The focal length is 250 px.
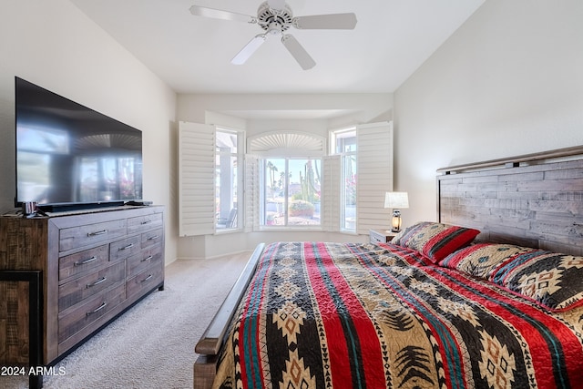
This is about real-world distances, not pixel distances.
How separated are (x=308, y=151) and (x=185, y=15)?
2989 millimetres

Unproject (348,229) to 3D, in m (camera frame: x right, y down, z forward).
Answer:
(1.05, 0.64, 4.61)

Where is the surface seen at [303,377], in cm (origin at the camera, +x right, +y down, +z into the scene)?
(5, 69, 94)

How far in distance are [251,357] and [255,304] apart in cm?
25

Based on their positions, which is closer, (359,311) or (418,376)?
(418,376)

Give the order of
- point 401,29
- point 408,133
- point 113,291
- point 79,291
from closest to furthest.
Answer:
point 79,291 → point 113,291 → point 401,29 → point 408,133

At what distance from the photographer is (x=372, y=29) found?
2592mm

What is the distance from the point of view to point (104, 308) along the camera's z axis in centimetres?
201

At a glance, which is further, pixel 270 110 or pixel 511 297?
pixel 270 110

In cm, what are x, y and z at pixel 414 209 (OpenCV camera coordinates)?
(173, 22, 352)

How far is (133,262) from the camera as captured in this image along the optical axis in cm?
241

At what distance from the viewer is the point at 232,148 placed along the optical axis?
15.7 feet

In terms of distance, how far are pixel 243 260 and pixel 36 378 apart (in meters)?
2.80

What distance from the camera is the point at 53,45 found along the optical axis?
212cm

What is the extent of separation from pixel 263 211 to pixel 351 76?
288cm

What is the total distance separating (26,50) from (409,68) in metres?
3.97

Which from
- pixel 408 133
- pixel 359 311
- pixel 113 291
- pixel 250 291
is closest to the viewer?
pixel 359 311

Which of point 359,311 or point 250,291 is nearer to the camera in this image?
point 359,311

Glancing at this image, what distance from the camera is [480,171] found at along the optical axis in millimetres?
2225

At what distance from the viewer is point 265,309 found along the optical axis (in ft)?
3.73

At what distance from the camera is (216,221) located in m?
4.38

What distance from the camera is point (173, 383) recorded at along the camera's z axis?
157 centimetres

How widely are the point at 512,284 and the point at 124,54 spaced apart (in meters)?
4.18
